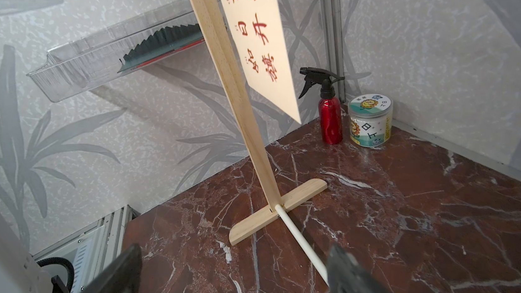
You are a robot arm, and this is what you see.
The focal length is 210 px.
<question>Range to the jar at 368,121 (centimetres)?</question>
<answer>45.2 centimetres</answer>
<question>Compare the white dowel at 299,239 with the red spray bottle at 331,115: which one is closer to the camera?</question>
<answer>the white dowel</answer>
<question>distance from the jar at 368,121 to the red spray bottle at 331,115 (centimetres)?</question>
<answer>7.6 centimetres</answer>
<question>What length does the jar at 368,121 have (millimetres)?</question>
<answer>113 millimetres</answer>
